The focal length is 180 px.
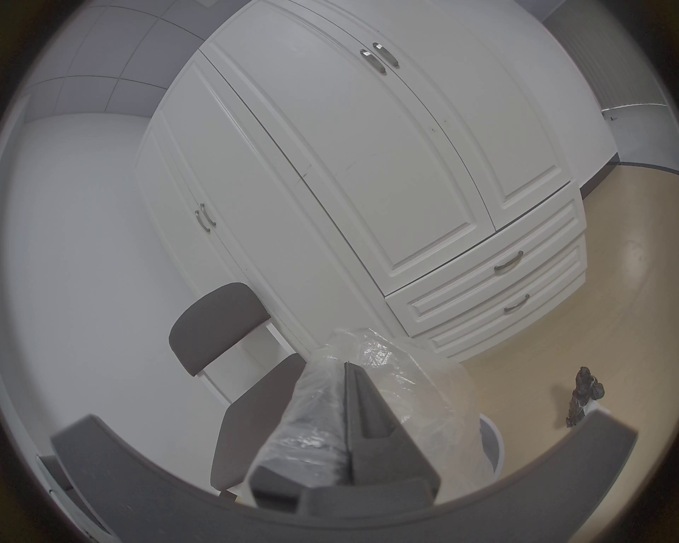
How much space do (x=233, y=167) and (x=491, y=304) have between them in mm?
981

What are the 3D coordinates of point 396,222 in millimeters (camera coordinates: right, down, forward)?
(161, -135, 485)

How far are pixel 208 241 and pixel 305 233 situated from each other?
0.439m

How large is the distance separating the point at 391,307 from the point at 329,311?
21.4 centimetres

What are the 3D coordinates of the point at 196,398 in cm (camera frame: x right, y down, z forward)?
(-73.7, 65.6, 67.3)

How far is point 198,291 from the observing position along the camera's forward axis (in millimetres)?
763

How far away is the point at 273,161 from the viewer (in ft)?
1.592

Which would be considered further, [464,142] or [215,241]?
[215,241]

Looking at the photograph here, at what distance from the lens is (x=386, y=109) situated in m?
0.378

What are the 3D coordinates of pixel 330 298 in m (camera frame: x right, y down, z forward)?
(-0.027, 0.089, 0.614)

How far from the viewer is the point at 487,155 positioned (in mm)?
361

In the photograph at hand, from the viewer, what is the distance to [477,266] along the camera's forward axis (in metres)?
0.462

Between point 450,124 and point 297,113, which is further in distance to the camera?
point 297,113

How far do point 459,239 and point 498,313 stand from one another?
322mm

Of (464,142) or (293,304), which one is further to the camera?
(293,304)

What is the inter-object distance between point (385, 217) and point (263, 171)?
1.305 feet

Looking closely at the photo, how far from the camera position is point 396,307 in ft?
1.852

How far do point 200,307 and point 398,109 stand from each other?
2.875ft

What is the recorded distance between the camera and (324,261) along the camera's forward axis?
1.871 ft

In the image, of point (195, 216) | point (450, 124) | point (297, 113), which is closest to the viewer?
point (450, 124)

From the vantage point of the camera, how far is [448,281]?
1.637 ft

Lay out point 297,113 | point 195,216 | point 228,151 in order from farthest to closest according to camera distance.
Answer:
point 195,216
point 228,151
point 297,113

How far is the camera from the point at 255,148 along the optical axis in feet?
1.573
